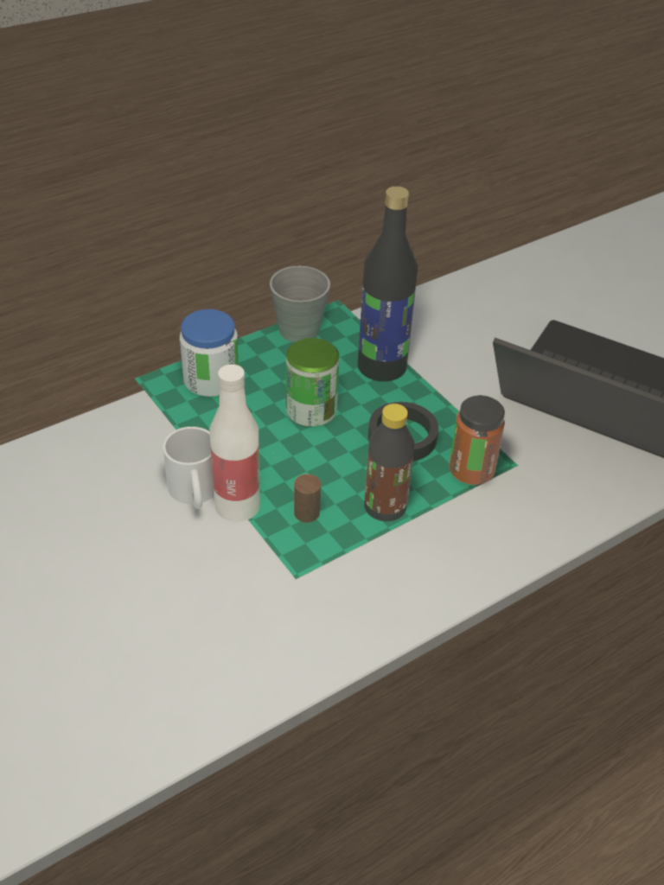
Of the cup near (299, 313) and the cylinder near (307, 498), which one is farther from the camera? cup
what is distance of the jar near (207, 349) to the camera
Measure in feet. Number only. 4.7
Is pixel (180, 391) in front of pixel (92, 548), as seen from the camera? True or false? false
